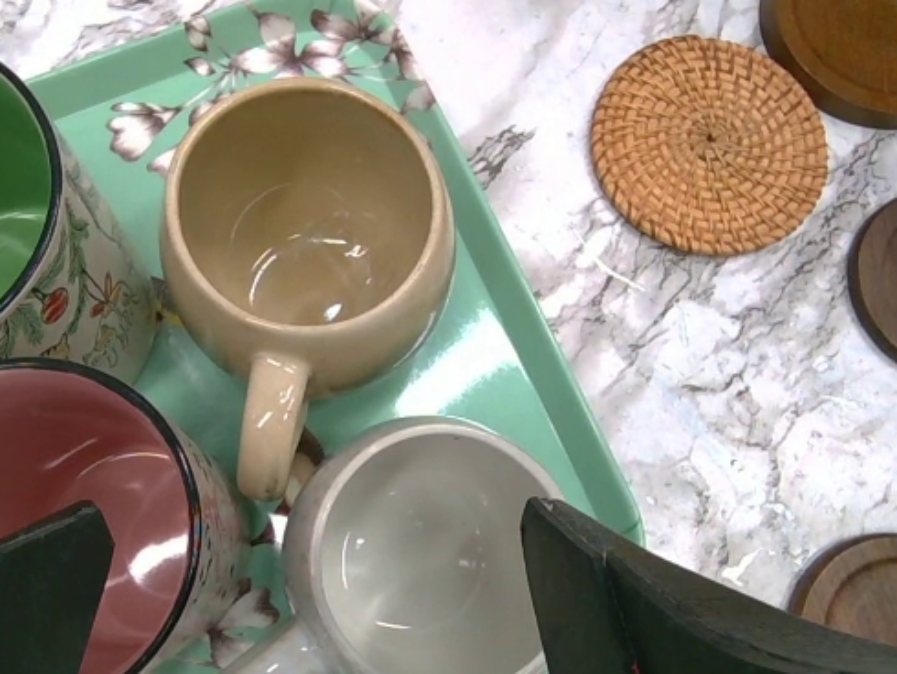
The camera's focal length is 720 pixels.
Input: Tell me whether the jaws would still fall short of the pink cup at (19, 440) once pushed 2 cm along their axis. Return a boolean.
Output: true
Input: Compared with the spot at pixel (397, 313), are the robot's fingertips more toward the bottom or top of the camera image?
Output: bottom
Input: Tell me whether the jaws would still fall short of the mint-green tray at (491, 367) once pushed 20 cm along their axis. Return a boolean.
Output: false
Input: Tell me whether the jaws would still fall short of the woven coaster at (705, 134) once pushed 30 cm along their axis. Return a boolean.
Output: false
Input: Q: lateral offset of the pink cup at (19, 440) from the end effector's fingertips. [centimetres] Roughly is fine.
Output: 9 cm left
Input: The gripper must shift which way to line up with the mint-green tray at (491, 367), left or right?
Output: right
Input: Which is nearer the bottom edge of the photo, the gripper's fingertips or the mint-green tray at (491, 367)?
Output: the gripper's fingertips
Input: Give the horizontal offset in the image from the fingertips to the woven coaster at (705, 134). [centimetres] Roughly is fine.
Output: 17 cm right
